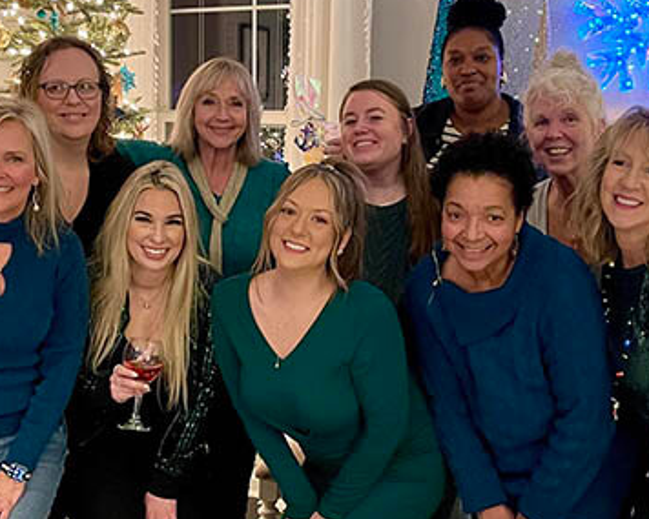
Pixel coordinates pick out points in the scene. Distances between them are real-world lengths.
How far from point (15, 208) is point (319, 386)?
79 centimetres

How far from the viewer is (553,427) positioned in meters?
2.25

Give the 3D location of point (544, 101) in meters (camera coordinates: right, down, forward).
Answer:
(0.59, -0.42, 2.86)

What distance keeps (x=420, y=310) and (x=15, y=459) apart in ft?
3.14

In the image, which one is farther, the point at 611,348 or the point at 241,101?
the point at 241,101

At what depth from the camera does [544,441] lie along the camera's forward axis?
2275mm

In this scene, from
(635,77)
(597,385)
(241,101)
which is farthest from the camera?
(635,77)

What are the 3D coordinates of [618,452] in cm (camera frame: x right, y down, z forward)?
(64, 42, 231)

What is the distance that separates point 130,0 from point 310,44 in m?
1.13

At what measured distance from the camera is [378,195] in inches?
110

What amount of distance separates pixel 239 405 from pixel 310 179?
0.54 m

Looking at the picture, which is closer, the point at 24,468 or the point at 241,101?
the point at 24,468

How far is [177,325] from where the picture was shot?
96.5 inches

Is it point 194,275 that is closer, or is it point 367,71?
point 194,275

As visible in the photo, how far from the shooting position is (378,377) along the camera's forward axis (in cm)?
230

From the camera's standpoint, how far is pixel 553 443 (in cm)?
222

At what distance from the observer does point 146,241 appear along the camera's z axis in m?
2.44

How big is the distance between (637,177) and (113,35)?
3.02m

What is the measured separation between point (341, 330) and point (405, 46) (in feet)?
10.7

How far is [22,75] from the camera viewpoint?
276 cm

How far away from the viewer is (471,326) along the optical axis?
222cm

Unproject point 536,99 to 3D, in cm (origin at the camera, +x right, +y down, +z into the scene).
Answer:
(57, -43, 289)

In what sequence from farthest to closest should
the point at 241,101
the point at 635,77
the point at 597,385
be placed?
the point at 635,77 > the point at 241,101 > the point at 597,385
